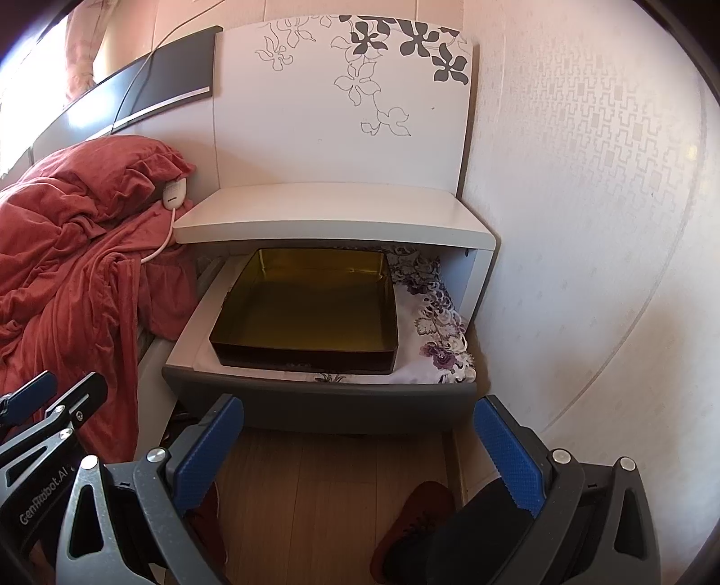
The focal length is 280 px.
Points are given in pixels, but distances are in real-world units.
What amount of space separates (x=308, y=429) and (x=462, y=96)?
0.78 meters

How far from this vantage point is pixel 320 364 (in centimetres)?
41.3

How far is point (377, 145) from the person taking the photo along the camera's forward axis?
55.1 cm

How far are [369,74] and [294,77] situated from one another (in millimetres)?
165

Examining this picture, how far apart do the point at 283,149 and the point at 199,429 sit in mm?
634

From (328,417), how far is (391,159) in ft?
1.80

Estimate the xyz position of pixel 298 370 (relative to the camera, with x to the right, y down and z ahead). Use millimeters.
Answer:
(-89, 101, 424)

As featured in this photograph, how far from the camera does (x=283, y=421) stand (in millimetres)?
465

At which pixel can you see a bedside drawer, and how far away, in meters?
(315,405), 0.427 meters

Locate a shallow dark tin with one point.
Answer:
[311, 311]

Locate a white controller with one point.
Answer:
(173, 195)

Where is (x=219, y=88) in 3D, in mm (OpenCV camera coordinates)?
(-318, -510, 447)

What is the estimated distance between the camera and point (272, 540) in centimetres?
36.9

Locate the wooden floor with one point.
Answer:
(324, 495)

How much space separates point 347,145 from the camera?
21.70 inches

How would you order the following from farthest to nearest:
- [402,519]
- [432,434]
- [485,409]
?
[432,434] > [402,519] > [485,409]

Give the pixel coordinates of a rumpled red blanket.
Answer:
(68, 252)

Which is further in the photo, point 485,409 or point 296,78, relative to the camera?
point 296,78

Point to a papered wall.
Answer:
(585, 225)

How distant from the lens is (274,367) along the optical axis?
423 millimetres

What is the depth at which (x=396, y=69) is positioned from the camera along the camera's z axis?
443mm

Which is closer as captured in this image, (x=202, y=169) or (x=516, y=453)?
(x=516, y=453)

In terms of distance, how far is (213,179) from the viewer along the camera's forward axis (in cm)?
58.4
